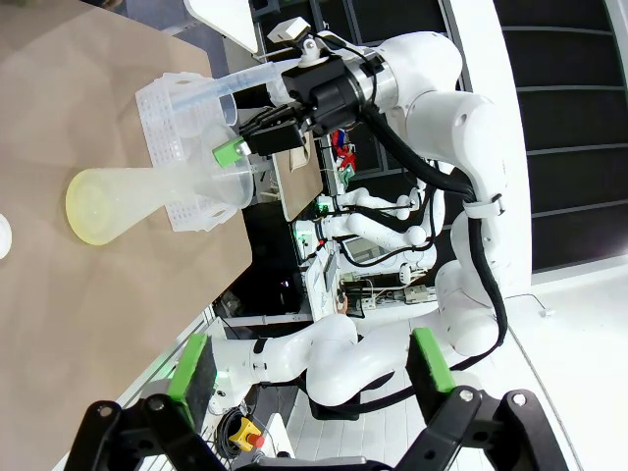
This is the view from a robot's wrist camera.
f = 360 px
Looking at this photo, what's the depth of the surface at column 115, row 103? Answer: I'd say 0.48 m.
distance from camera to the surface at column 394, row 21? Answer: I'd estimate 4.21 m.
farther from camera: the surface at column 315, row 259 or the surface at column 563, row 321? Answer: the surface at column 563, row 321
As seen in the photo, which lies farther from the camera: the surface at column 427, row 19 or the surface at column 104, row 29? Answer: Farther: the surface at column 427, row 19
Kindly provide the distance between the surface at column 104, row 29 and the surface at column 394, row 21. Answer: Somewhere around 4.89 m.
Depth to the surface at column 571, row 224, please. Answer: Close to 4.29 m.
